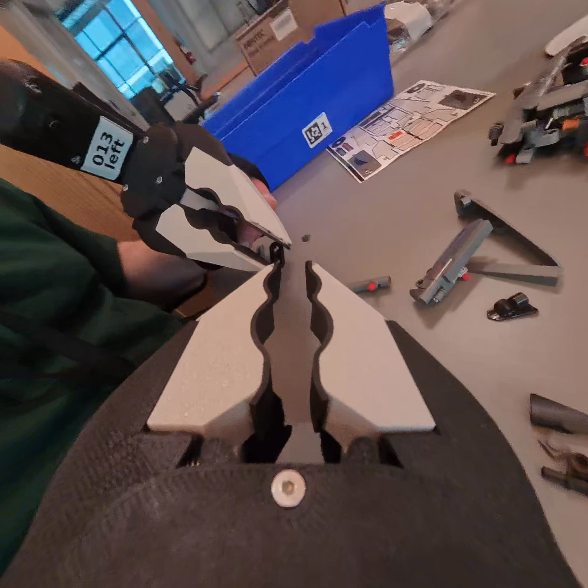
1. Please compute the straight-line distance between the grey sub-assembly at (x=455, y=265) and the instruction sheet at (x=407, y=126).
Around 25.6 centimeters.
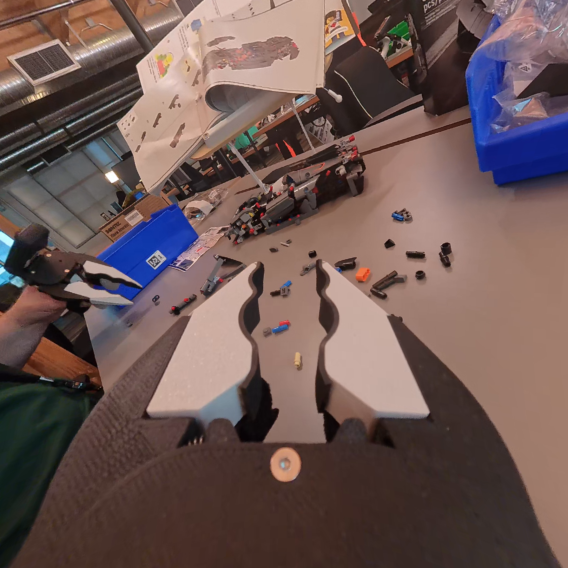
2. Please compute the straight-line distance between the open instruction book at (x=221, y=82) and the tan pin at (x=298, y=359).
Around 45.2 centimeters.
